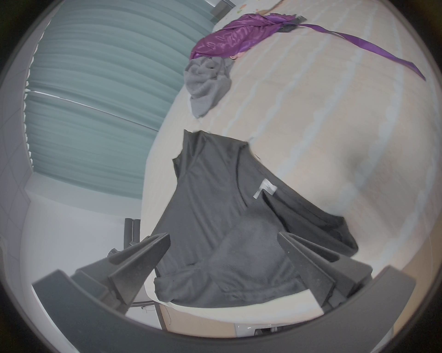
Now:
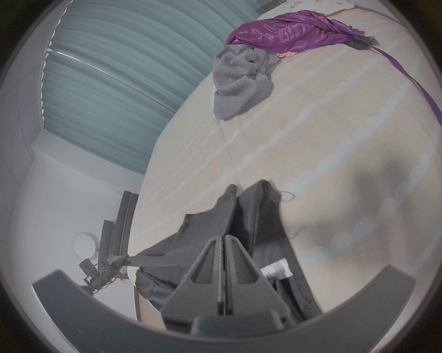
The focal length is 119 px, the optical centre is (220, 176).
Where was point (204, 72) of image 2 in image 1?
[177, 88]
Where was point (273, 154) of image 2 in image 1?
[238, 122]
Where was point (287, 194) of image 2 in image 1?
[253, 139]
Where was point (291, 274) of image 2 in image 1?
[275, 188]
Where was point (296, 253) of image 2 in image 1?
[272, 170]
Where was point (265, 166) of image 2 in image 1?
[235, 131]
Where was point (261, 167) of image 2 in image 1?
[233, 133]
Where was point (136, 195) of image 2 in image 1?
[137, 220]
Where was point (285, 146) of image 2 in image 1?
[245, 114]
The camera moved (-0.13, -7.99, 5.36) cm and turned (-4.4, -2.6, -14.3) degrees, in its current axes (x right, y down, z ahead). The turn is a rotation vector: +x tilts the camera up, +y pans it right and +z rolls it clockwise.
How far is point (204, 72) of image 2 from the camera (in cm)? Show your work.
In image 1: (177, 88)
Lens distortion: too large to triangulate
Depth by eye ≈ 106.1 cm
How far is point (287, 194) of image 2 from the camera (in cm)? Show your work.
In image 1: (253, 139)
Lens distortion: too large to triangulate
Depth by eye ≈ 12.8 cm
